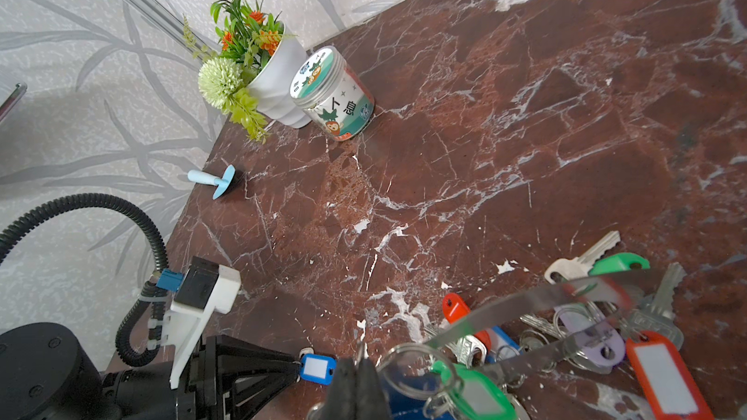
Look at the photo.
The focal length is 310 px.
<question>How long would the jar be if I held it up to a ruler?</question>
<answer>112 millimeters</answer>
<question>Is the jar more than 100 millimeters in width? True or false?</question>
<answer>false</answer>
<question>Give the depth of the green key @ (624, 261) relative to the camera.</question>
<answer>190 millimeters</answer>
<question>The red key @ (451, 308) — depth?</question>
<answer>253 millimeters</answer>
